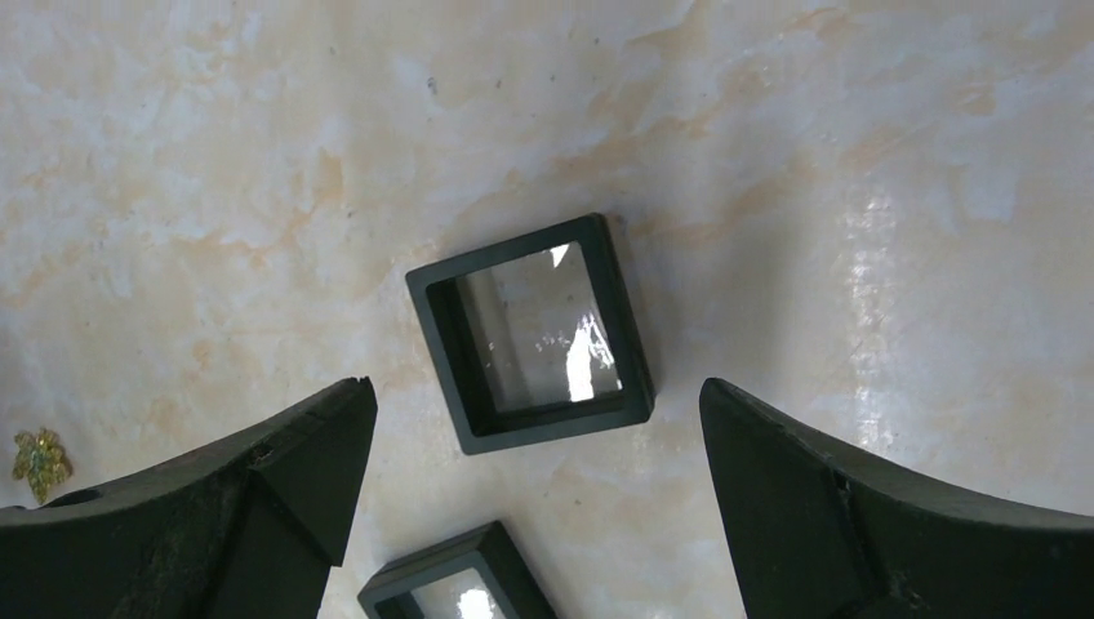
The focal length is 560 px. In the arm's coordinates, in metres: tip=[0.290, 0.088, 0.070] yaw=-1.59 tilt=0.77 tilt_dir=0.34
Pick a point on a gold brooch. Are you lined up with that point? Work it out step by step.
Gold brooch: at (43, 464)
Going straight down, the gripper lands at: (584, 347)
Gap right in the image ≈ -0.318 m
Gap up in the image ≈ -0.093 m
Image right, in the arm's axes = (cos(yaw), sin(yaw)) = (cos(-1.59), sin(-1.59)) = (-0.019, -1.000)
Image up, in the arm's axes = (-sin(yaw), cos(yaw)) = (1.000, -0.019)
Move = gap right × image right + gap up × image up = -0.318 × (-0.019, -1.000) + (-0.093) × (1.000, -0.019) = (-0.087, 0.320) m
Goal = tip + move = (0.290, 0.088) + (-0.087, 0.320) = (0.203, 0.408) m
Length of the move = √((-0.087)² + 0.320²) = 0.332 m
Lined up (within 0.02 m)? 0.332 ≥ 0.02, so no
